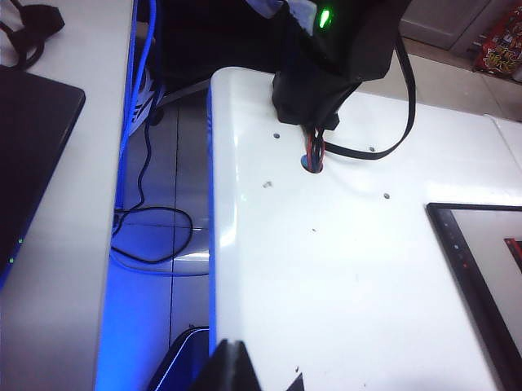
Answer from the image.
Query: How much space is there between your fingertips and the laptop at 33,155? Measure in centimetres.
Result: Around 12.9 centimetres, I'd say.
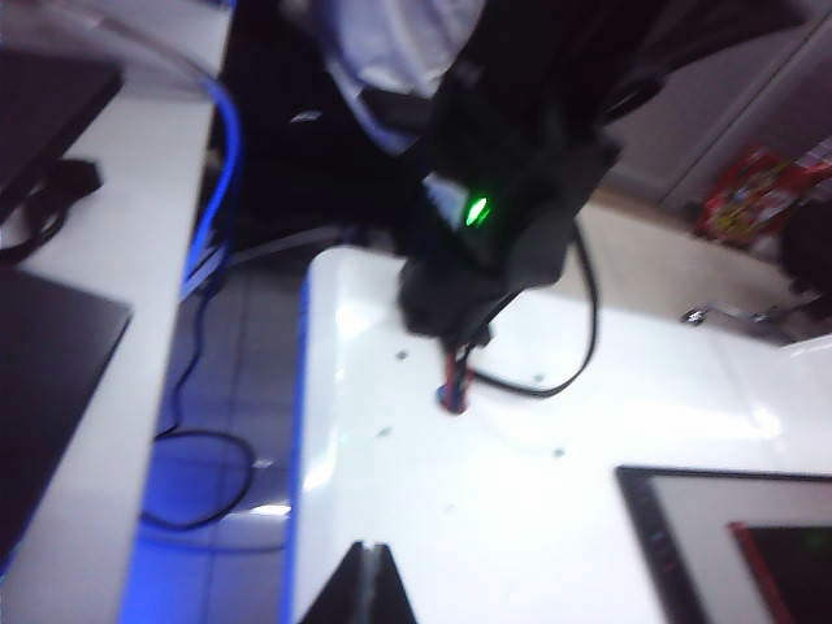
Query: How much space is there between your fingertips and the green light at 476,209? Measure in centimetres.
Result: Around 19.2 centimetres, I'd say.
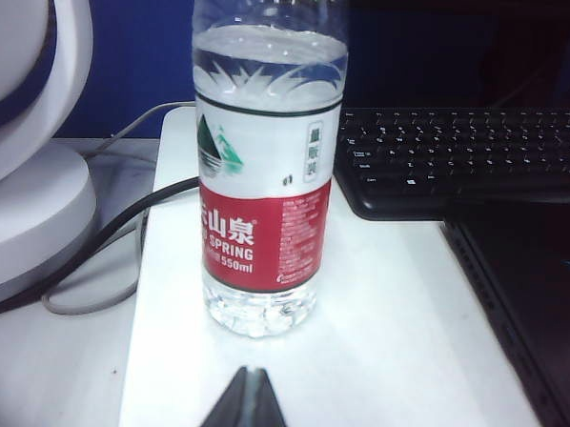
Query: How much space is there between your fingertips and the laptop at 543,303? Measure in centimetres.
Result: Around 18.7 centimetres, I'd say.
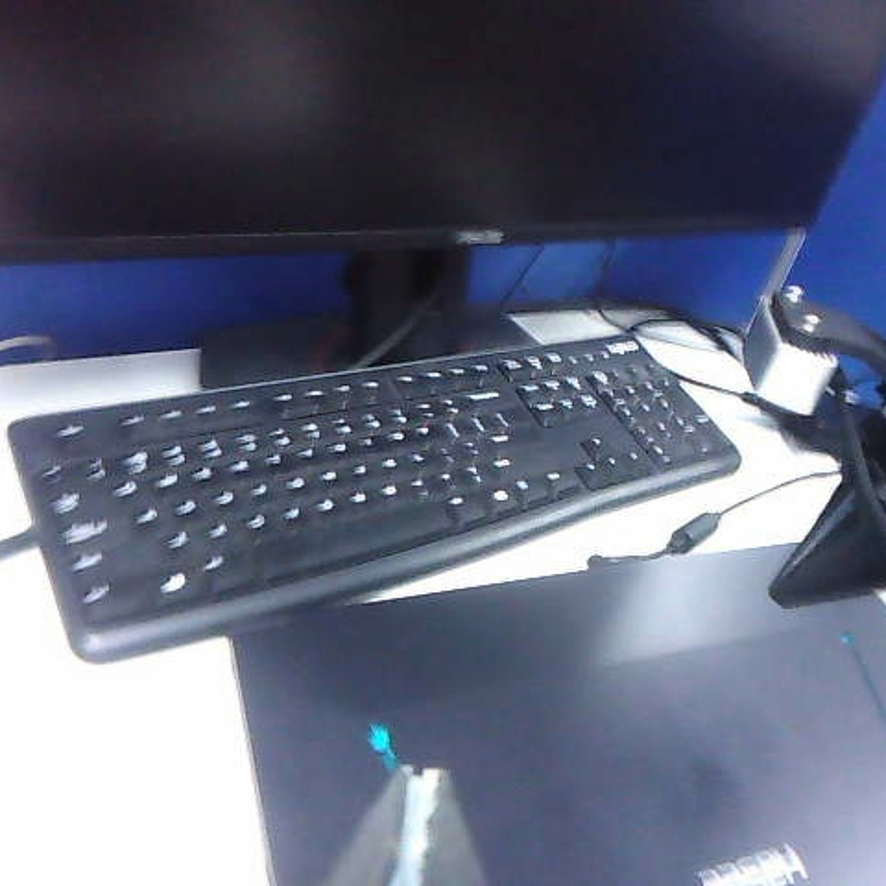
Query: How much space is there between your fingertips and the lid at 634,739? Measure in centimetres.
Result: Around 30.2 centimetres, I'd say.
